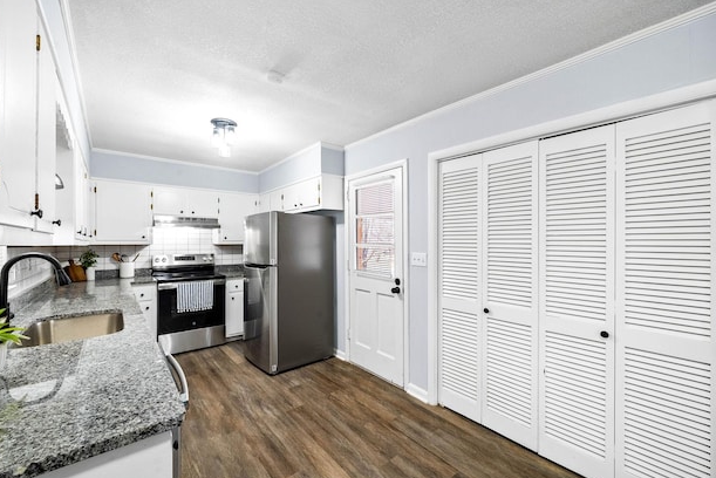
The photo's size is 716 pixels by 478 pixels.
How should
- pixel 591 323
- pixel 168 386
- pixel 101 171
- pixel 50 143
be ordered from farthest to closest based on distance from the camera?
pixel 101 171 > pixel 591 323 > pixel 50 143 > pixel 168 386

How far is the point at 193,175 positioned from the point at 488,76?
3722mm

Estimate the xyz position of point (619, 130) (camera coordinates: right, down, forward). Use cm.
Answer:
(140, -58, 169)

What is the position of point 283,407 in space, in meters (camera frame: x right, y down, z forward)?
(-0.60, 1.36, 2.58)

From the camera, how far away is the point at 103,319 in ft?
6.82

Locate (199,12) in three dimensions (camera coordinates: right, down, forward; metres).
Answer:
(-0.73, -1.04, 1.47)

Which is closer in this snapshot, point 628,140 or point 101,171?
point 628,140

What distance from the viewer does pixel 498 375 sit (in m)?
2.20

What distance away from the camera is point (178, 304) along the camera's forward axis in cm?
371

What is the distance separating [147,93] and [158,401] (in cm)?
222

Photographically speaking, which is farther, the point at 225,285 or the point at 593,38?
the point at 225,285

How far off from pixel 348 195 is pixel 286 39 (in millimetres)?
1895

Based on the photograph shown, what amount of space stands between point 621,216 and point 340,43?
1.76 meters

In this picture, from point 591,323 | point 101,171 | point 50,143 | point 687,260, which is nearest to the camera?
point 50,143

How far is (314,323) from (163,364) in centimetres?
240

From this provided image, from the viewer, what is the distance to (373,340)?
3.19m

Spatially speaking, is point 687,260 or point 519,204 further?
point 519,204

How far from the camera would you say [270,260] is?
10.6 ft

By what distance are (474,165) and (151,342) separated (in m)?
2.23

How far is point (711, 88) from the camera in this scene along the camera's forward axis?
141cm

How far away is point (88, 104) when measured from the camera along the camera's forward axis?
95.9 inches

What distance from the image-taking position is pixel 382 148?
3085 mm

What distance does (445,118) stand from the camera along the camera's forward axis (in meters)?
2.51
